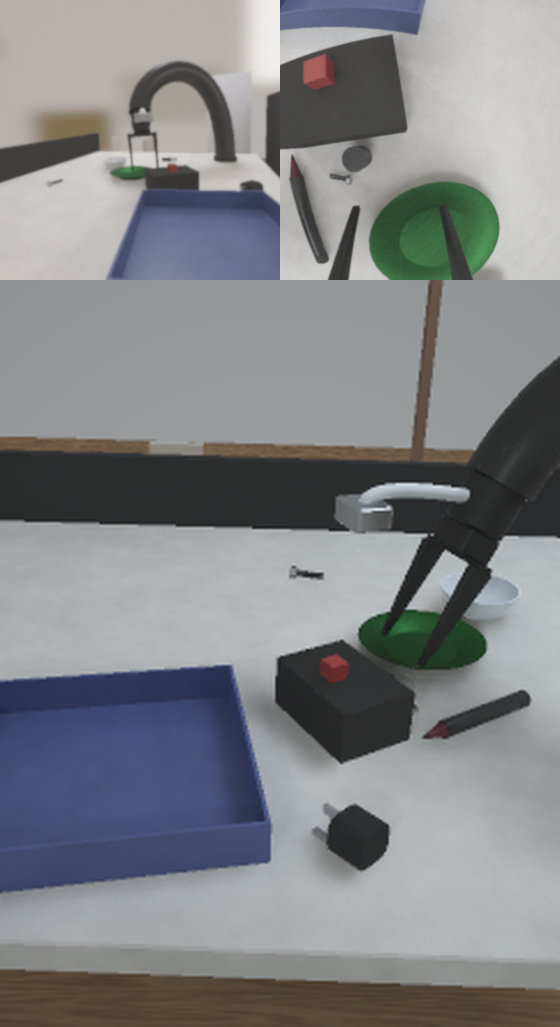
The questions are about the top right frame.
Report fingertip-to-box @ (342, 102) range. Tell me briefly.
Estimated at 10.1 cm.
How should I move — left/right, up/down — so the gripper aims at the cylinder @ (356, 158)? Tell me briefly.
3.8 cm to the left and 3.7 cm up, roughly.
Determine if the end effector, advanced 6 cm along its pointing direction, would still be short of the cylinder @ (356, 158). Return a boolean.
False
sideways and vertical correction to aim the gripper at the cube @ (319, 72)? Answer in a sentence.
Move 5.6 cm to the left and 11.3 cm up to align with the cube @ (319, 72).
distance from camera to the cube @ (319, 72)? Tell me briefly.
Close to 10.6 cm.
